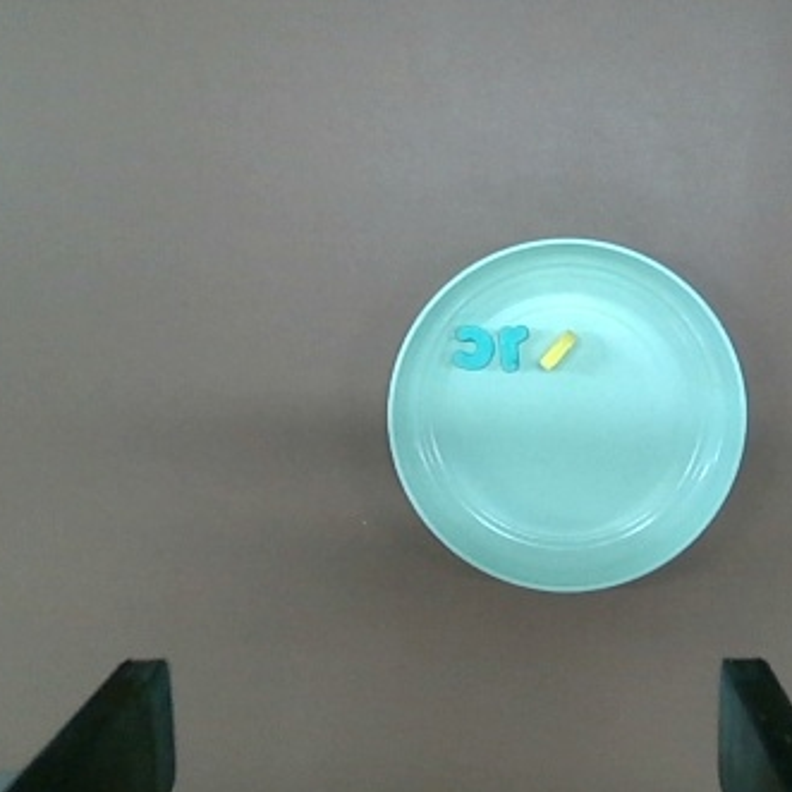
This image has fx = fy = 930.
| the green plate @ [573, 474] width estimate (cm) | 19.7 |
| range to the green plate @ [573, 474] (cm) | 53.3 |
